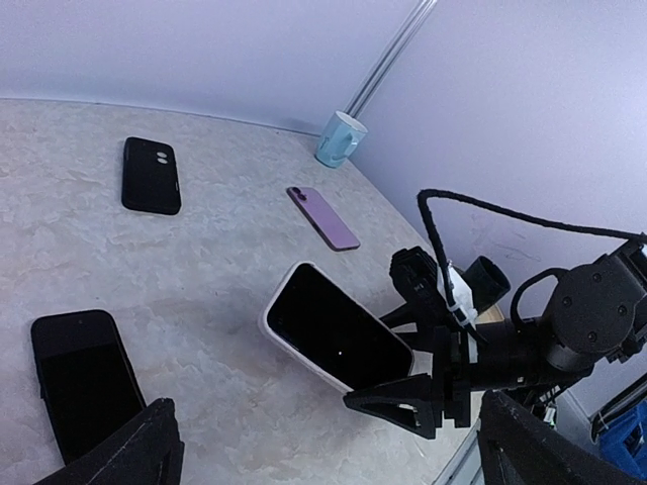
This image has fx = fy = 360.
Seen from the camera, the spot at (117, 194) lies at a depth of 37.8 centimeters.
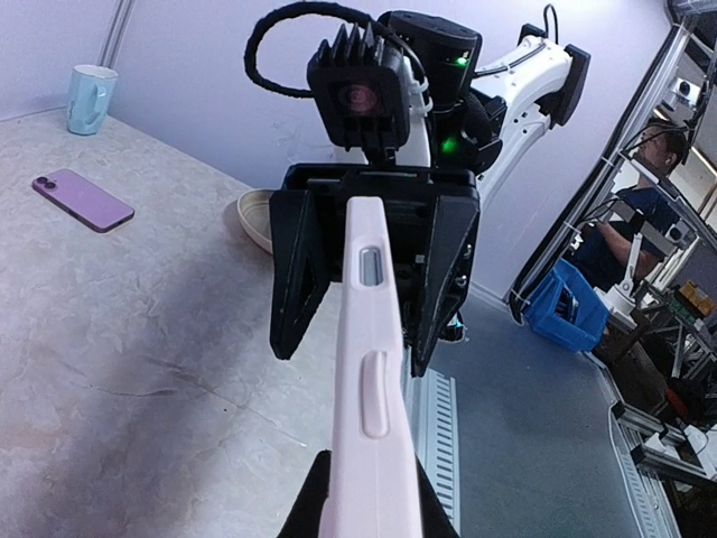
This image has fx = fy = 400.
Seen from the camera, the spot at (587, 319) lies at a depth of 74.6 centimeters.
